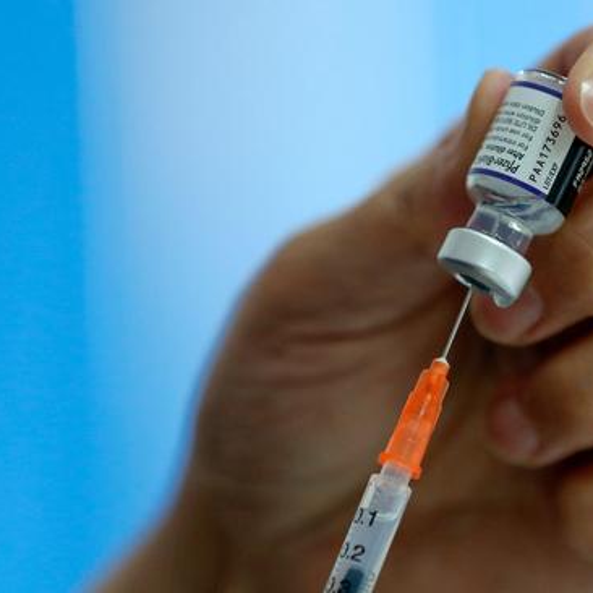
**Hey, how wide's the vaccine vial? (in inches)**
It's about 0.6in across.

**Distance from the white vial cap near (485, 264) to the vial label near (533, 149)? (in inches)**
My estimate is 0.7in.

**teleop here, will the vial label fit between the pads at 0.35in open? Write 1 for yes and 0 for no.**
0

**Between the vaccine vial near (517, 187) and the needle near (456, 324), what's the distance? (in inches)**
About 1.4in, straight-line.

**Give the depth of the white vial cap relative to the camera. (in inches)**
Approximately 8.3in.

